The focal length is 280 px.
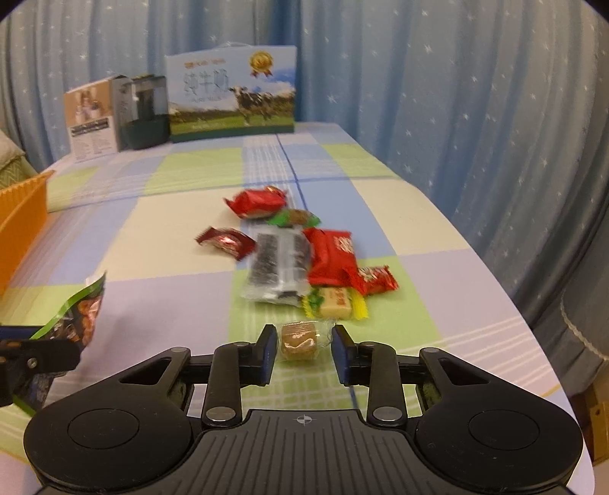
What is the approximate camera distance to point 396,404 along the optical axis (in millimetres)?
60

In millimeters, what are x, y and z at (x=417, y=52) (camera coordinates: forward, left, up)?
(560, -305, 561)

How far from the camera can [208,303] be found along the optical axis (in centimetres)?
20.8

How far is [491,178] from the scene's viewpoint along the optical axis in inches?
30.87

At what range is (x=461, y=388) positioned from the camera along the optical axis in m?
0.061

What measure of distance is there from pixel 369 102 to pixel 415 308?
0.672 m

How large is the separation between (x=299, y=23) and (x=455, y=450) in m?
0.841

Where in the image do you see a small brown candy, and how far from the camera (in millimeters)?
[300, 340], 151 millimeters

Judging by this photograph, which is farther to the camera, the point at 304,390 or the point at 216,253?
the point at 216,253

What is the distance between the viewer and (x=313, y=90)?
673 mm

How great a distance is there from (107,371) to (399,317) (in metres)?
0.216

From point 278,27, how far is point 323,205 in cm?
63.8

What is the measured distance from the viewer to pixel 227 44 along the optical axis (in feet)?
1.807

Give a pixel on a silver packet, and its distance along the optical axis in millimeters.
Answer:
(277, 266), 211 millimeters

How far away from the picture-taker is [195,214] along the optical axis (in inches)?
12.06

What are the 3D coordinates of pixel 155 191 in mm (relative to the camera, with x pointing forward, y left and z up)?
(354, 207, 101)

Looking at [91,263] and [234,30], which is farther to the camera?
[234,30]

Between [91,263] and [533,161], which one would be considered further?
[533,161]

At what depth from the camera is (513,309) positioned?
207mm

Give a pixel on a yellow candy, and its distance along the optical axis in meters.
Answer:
(335,302), 0.197 meters
